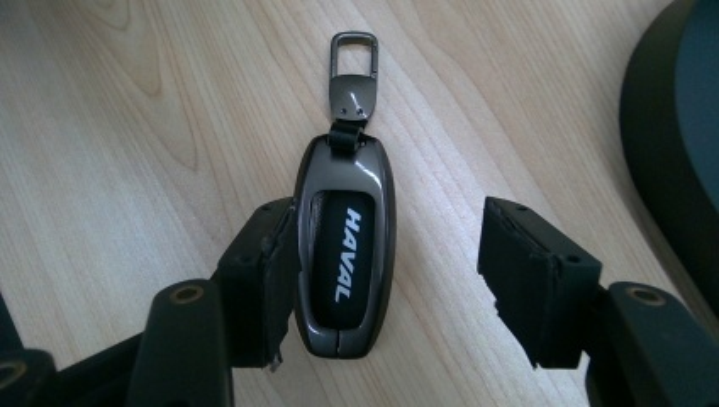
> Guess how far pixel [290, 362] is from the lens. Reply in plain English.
16 cm or so.
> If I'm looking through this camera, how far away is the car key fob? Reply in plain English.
15 cm from the camera.
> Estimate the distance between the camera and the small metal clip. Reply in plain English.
I'd say 16 cm.
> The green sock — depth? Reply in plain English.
I don't see the green sock anywhere in the frame.
